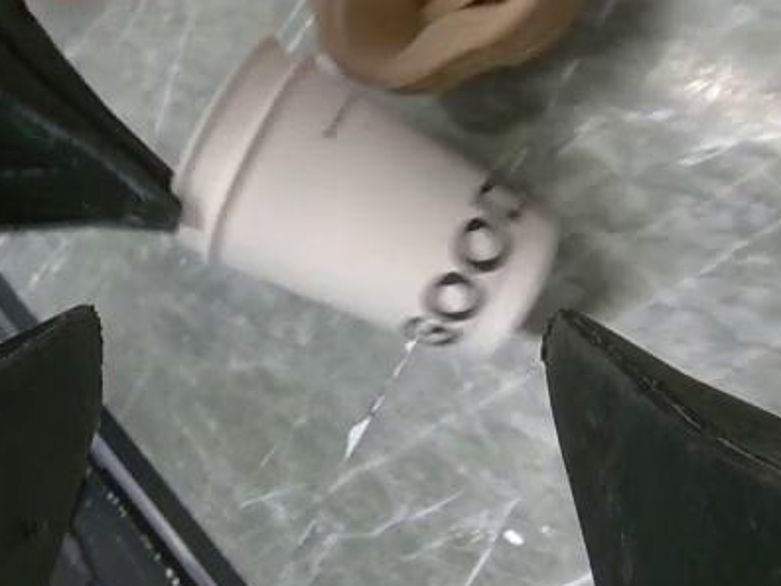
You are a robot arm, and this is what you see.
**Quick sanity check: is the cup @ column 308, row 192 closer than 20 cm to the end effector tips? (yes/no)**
yes

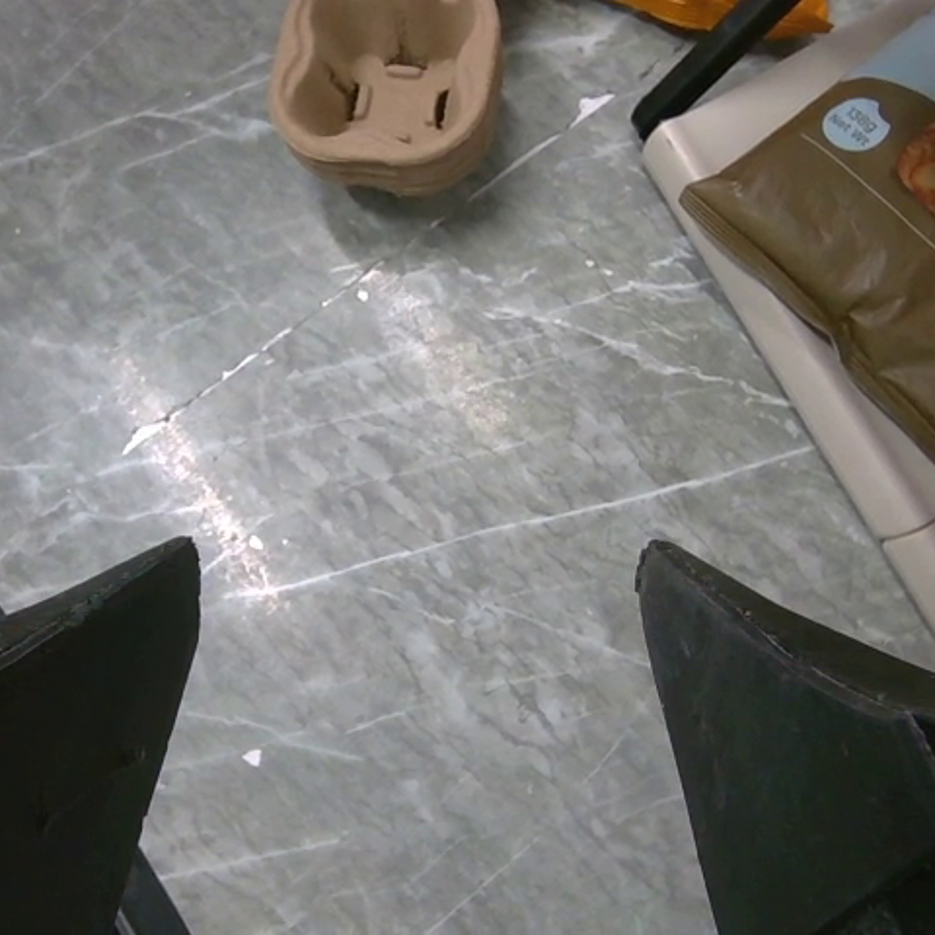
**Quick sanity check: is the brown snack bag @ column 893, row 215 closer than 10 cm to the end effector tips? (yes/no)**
no

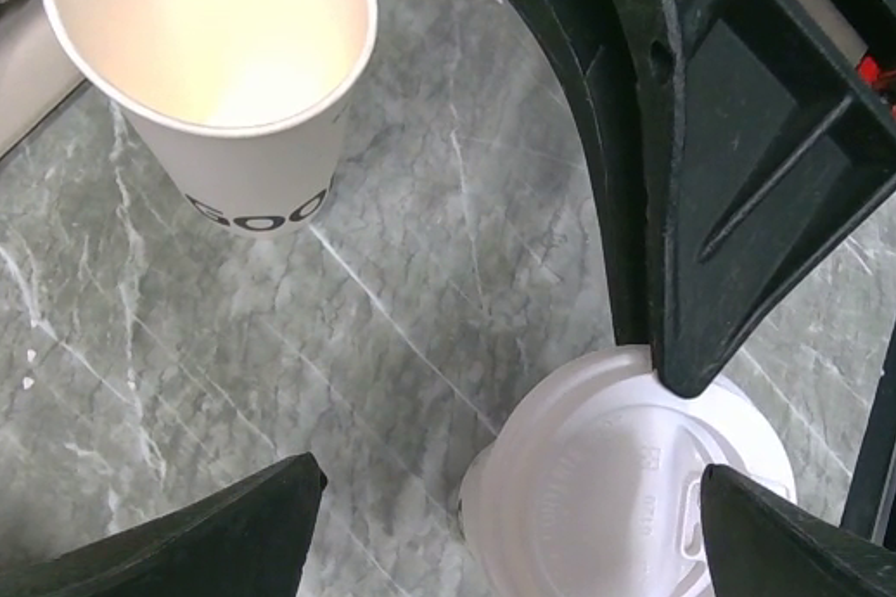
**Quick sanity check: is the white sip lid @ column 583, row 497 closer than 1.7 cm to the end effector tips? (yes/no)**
no

